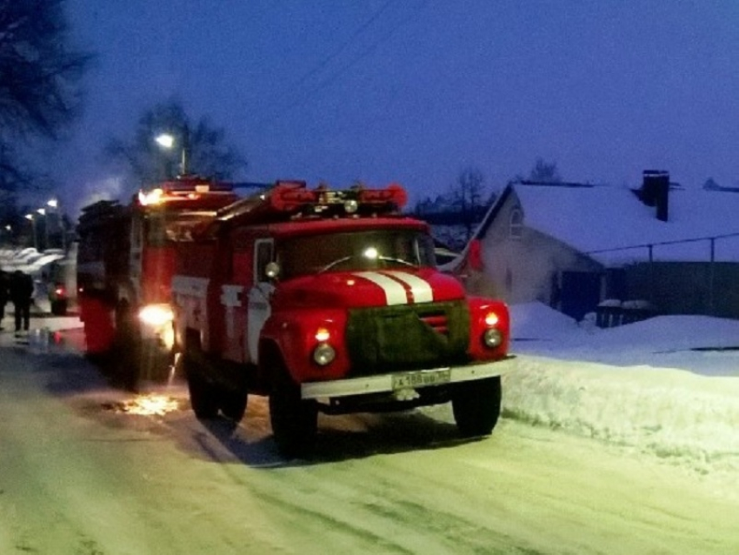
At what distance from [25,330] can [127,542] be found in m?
26.7

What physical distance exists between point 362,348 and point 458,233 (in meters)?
66.5

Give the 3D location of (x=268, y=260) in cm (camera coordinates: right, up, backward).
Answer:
(-107, 18, -1239)

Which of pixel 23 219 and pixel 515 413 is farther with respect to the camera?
pixel 23 219

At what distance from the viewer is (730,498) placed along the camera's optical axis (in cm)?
902

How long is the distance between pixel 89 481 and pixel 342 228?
12.1 feet

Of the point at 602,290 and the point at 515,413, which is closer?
the point at 515,413

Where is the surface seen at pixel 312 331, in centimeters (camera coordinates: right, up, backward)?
(-52, -50, -1082)

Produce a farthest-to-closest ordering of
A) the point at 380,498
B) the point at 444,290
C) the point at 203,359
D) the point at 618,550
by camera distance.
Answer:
the point at 203,359 → the point at 444,290 → the point at 380,498 → the point at 618,550

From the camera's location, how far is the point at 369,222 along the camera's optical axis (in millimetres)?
12500

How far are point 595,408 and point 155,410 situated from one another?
6.17 metres

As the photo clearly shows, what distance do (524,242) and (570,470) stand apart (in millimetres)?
41389

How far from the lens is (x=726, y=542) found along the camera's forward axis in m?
7.81

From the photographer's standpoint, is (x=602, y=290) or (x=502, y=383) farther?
(x=602, y=290)

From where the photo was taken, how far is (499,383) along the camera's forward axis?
1205 cm

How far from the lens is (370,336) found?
36.2ft

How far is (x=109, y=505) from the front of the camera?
31.2ft

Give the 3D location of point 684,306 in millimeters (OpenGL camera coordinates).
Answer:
(11106, -1026, -41500)

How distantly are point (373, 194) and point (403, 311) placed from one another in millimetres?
2499

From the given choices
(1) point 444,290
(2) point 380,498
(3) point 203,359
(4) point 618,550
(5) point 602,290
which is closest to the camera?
(4) point 618,550

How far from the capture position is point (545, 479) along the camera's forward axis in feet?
32.5

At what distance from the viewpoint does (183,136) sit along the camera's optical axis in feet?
185

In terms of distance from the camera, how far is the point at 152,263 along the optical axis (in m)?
19.6
